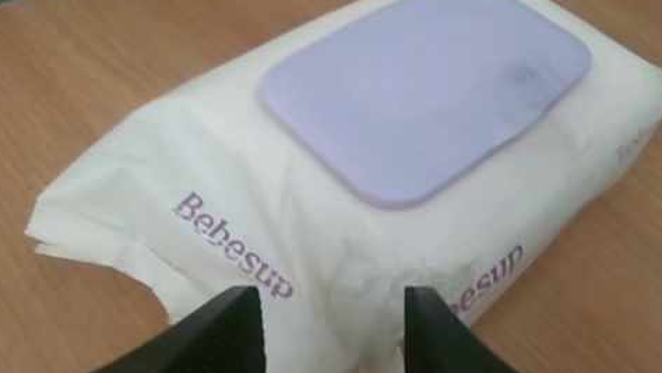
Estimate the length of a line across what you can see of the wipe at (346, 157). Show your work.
Actual span: about 11.0 cm
Opposite edges: (251, 52), (485, 310)
Apparent span = sqrt((485 - 251)^2 + (310 - 52)^2) = 348 px
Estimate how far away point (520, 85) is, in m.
0.177
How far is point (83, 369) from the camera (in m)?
0.176
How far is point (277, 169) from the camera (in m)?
0.154
